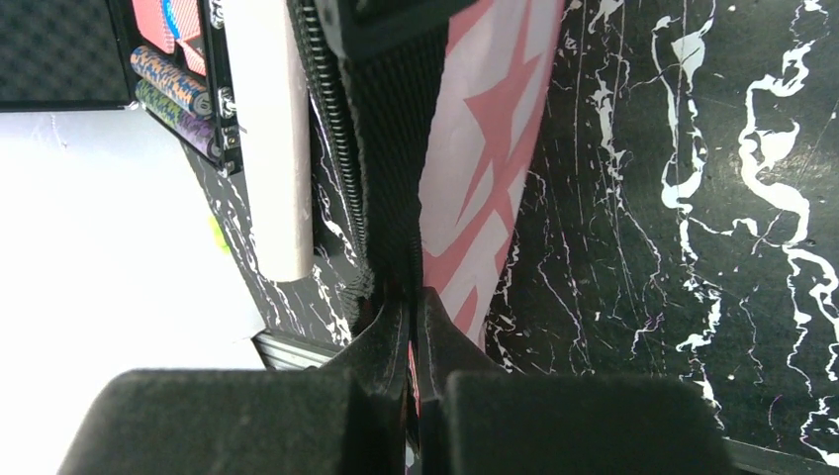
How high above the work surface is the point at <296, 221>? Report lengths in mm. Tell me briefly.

It's 35 millimeters up.

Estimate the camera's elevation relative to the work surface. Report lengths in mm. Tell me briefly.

It's 265 millimeters up.

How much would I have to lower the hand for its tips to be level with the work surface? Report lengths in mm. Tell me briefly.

I'd estimate 177 millimeters.

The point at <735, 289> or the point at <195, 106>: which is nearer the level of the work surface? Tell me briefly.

It's the point at <735, 289>.

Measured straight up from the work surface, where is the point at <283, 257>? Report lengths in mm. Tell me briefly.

It's 51 millimeters up.

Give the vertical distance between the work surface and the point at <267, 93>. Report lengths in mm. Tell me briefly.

It's 50 millimeters up.

